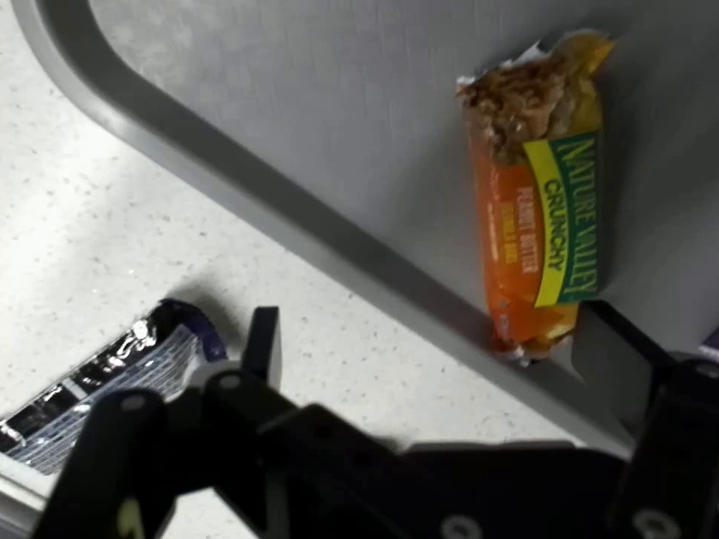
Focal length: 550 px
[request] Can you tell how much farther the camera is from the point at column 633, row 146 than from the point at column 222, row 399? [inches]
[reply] The range offset of the point at column 633, row 146 beyond the point at column 222, row 399 is 4.2 inches.
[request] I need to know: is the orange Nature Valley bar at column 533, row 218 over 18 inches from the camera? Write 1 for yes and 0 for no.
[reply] 0
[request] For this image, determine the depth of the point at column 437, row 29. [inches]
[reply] From the viewpoint of this photo, the point at column 437, row 29 is 7.6 inches away.
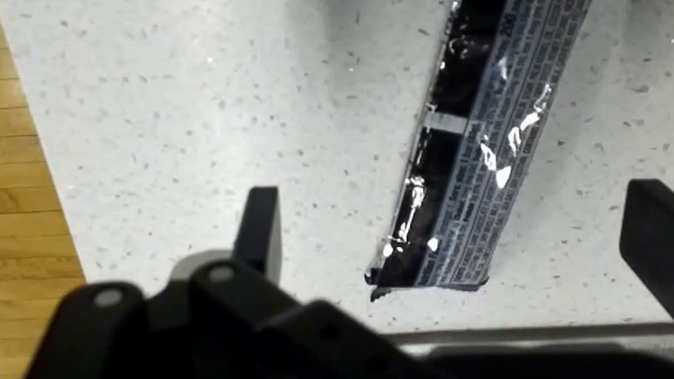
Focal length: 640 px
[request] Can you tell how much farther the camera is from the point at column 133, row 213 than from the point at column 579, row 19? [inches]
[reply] The range offset of the point at column 133, row 213 beyond the point at column 579, row 19 is 2.5 inches.
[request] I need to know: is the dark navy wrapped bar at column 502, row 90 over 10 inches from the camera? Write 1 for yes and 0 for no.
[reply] 0
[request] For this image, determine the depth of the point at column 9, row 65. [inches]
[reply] From the viewpoint of this photo, the point at column 9, row 65 is 45.4 inches away.
